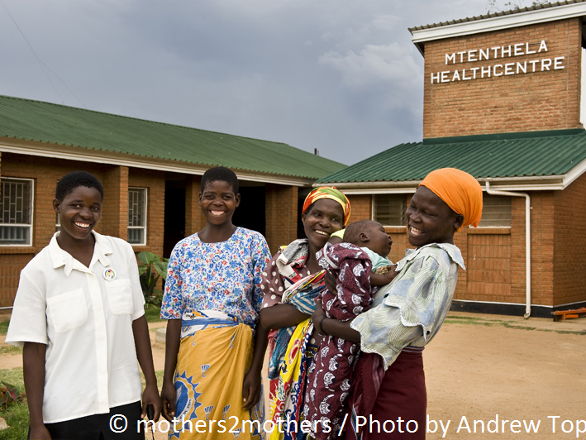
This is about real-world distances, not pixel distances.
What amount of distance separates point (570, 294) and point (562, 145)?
3502 mm

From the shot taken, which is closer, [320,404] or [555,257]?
[320,404]

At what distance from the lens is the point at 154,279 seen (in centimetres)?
1325

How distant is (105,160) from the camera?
12651 millimetres

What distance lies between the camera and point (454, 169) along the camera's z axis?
2.29 m

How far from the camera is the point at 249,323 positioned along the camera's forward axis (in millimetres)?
2948

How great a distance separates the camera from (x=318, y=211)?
270 cm

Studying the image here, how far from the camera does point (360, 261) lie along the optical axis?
2.22 meters

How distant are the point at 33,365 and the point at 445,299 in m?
1.69

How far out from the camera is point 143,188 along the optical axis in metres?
14.4

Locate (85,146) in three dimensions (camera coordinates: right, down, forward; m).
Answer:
(-4.39, -1.55, 12.12)

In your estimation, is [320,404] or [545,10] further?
[545,10]

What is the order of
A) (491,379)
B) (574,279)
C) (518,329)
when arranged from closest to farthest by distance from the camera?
1. (491,379)
2. (518,329)
3. (574,279)

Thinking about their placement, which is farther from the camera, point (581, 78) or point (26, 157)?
point (581, 78)

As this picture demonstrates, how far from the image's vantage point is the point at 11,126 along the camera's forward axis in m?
11.7

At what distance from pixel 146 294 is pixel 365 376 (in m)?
11.5

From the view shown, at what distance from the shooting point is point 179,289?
296cm

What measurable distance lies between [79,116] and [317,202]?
588 inches

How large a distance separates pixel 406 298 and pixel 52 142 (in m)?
11.0

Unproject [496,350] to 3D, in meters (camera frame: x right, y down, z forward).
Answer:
(3.16, 2.03, 8.75)

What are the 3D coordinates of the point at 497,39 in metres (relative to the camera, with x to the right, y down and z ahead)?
(5.46, -4.81, 14.98)

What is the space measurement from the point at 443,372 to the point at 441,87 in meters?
10.5

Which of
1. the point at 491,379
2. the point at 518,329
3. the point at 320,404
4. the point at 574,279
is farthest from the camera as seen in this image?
the point at 574,279
